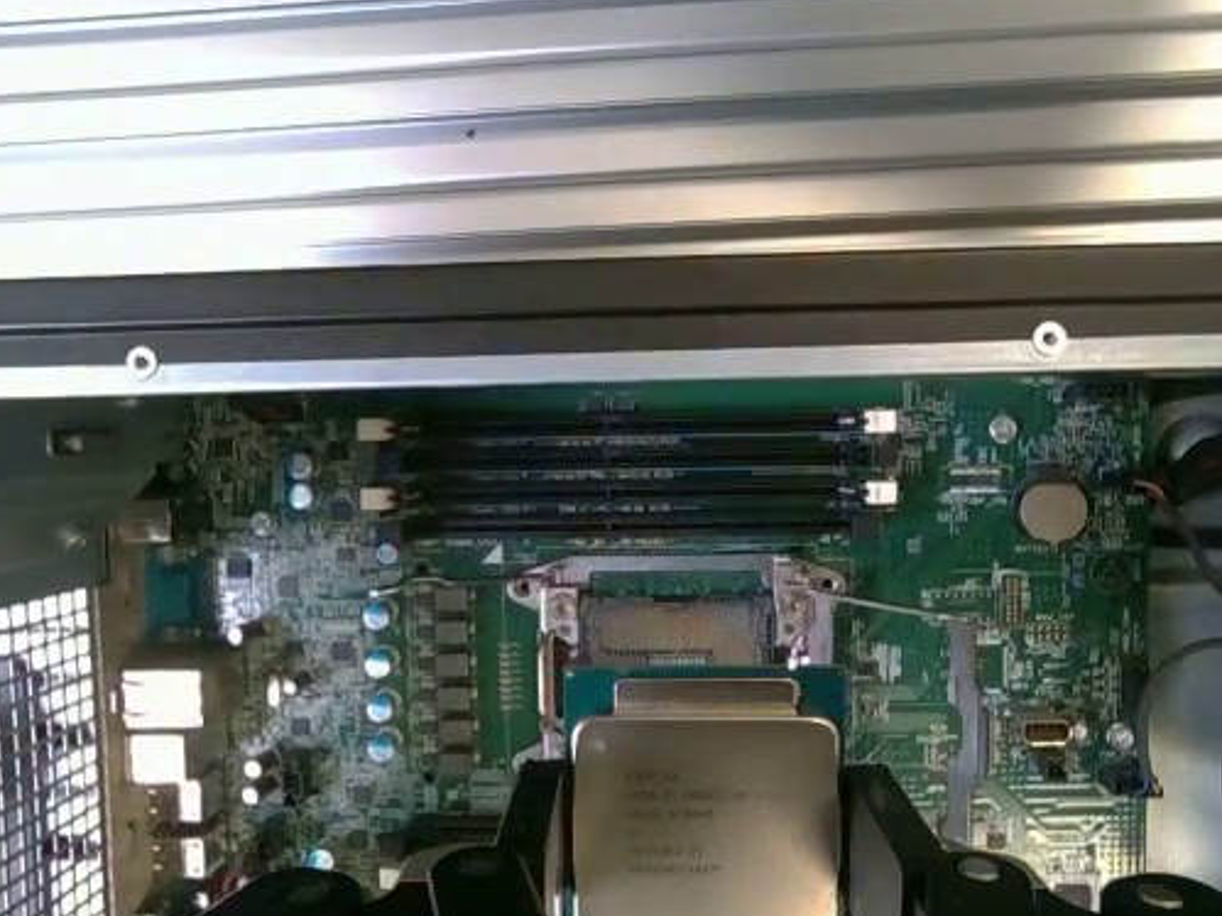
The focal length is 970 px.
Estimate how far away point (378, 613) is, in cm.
29.8
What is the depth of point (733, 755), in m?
0.14
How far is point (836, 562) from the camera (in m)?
0.30
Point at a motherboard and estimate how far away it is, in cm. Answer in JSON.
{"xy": [415, 564], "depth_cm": 30.4}
